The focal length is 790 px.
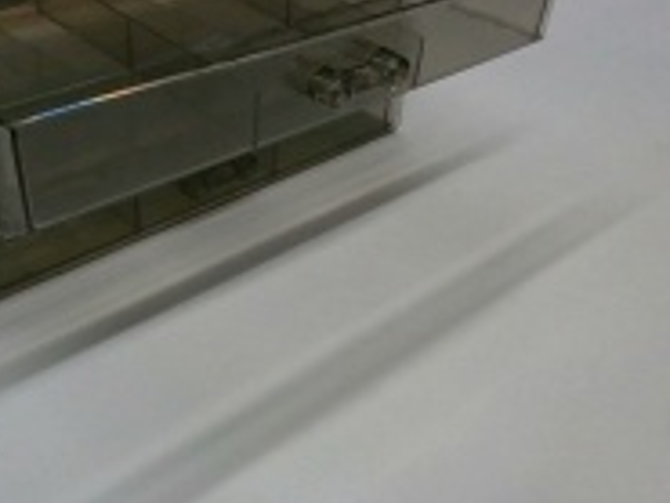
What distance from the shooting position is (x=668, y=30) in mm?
564

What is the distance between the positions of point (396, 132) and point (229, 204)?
11.1 cm

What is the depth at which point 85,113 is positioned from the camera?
0.18 meters

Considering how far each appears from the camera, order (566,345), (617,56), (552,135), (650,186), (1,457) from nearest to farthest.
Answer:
(1,457) → (566,345) → (650,186) → (552,135) → (617,56)

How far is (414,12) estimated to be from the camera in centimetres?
25.7

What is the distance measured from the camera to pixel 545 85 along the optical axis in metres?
0.47

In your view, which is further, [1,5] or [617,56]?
[617,56]

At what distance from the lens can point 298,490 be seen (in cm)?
21.7

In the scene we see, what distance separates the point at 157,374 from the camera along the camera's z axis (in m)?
0.25

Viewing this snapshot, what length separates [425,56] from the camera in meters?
0.27

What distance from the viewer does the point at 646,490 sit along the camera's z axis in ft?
0.74

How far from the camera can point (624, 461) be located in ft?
0.77

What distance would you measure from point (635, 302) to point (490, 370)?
0.07 m

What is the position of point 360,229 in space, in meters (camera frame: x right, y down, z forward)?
(0.010, -0.009, 0.332)

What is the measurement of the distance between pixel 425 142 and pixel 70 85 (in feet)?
0.64

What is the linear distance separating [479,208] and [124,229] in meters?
0.15

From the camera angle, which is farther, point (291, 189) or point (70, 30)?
point (291, 189)

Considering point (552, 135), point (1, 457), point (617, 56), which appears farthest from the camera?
point (617, 56)

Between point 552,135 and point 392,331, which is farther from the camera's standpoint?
point 552,135

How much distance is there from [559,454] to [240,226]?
0.16 meters

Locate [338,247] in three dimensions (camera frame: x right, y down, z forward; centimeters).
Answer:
(0.1, -0.1, 32.0)

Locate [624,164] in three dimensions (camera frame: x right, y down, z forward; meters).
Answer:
(0.139, -0.041, 0.394)

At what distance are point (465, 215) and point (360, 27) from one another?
0.420ft
